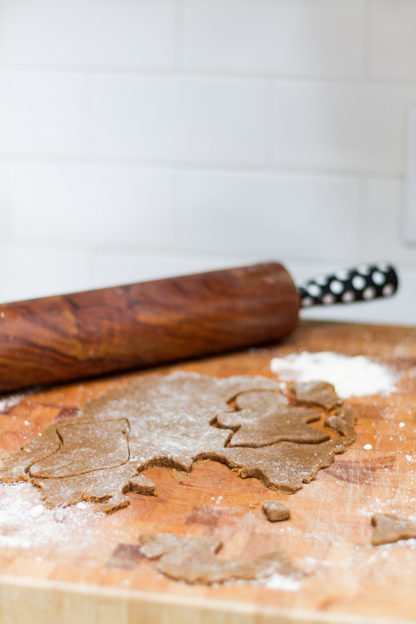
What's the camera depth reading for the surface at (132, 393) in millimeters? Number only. 716
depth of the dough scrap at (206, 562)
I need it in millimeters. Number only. 550
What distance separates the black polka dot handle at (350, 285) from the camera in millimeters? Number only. 810
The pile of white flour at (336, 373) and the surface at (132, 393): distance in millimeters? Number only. 158
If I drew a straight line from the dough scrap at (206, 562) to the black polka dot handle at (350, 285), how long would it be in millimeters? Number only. 327
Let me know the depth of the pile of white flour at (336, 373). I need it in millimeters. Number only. 755
